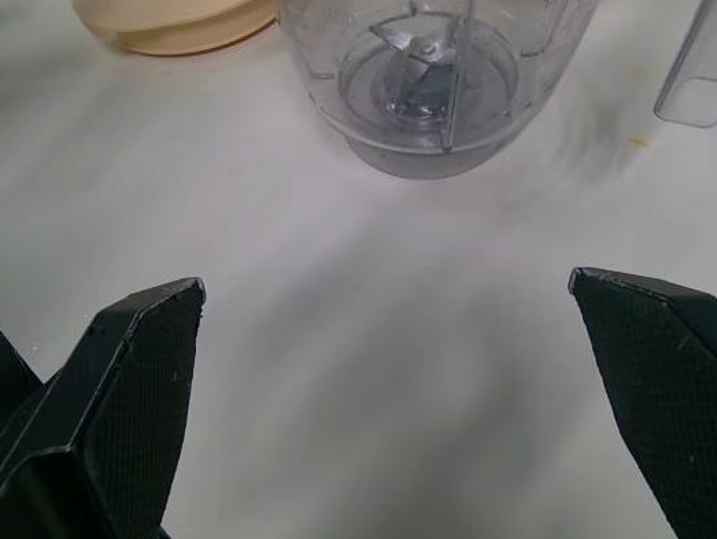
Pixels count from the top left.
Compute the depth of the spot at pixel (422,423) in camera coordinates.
16.1 centimetres
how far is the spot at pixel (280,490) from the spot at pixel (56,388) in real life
10.7 centimetres
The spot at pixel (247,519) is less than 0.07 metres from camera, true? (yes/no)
no
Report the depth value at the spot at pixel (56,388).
6.1 centimetres
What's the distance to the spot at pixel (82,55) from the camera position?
26.8 centimetres
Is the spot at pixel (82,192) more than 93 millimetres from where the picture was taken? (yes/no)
yes
